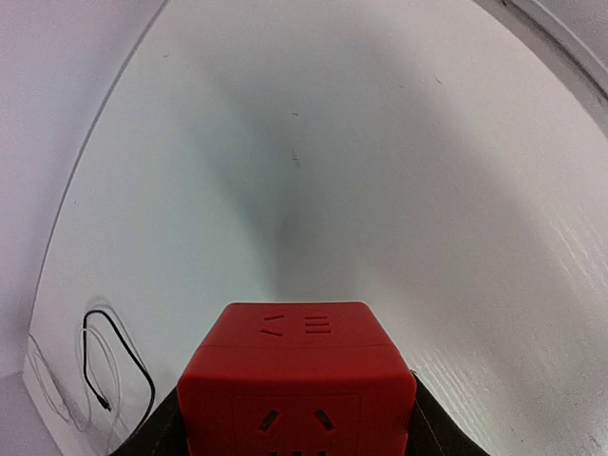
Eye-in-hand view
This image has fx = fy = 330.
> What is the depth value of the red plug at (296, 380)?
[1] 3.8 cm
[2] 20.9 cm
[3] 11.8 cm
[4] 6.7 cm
[4] 6.7 cm
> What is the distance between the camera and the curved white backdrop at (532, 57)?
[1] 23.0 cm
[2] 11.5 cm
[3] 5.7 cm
[2] 11.5 cm
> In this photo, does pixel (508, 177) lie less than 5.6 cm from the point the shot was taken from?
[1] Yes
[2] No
[2] No
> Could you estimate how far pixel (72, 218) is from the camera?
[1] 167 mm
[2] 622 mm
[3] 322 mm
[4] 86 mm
[3] 322 mm
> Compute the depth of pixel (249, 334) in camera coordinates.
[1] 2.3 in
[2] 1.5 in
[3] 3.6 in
[3] 3.6 in
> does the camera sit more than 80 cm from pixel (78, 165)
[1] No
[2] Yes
[1] No
